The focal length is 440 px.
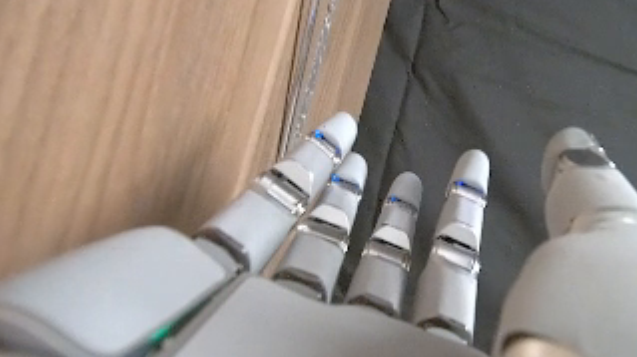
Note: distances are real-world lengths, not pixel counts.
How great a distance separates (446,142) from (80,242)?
49.8 cm

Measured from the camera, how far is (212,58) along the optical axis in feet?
0.642

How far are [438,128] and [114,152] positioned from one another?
1.600 feet

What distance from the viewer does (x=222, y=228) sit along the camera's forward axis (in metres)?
0.106

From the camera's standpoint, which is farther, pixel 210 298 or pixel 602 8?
pixel 602 8

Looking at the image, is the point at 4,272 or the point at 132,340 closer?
the point at 132,340

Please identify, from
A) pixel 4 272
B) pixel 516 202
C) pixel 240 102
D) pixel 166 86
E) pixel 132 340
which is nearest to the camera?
pixel 132 340

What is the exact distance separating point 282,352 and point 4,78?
89mm

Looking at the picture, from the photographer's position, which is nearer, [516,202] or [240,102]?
[240,102]

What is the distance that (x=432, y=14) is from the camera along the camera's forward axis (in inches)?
23.86

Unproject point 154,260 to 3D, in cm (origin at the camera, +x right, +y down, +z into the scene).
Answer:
(-2.6, 1.3, 7.9)

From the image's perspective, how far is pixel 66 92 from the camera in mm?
131

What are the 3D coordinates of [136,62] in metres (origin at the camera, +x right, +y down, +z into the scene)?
(-0.053, -0.032, 0.153)

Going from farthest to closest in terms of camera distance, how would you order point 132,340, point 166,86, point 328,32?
point 328,32
point 166,86
point 132,340

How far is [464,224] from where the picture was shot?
0.432 ft

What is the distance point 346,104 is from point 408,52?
17.3 cm

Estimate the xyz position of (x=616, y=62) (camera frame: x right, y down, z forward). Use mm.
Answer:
(425, -155, 573)

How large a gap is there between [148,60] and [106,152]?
3.0cm

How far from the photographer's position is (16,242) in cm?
12.7

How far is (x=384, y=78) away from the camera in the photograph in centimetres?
59.9

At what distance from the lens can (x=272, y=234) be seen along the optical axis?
0.114 meters

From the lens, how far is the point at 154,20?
0.156 m

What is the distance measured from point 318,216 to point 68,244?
7.1 centimetres
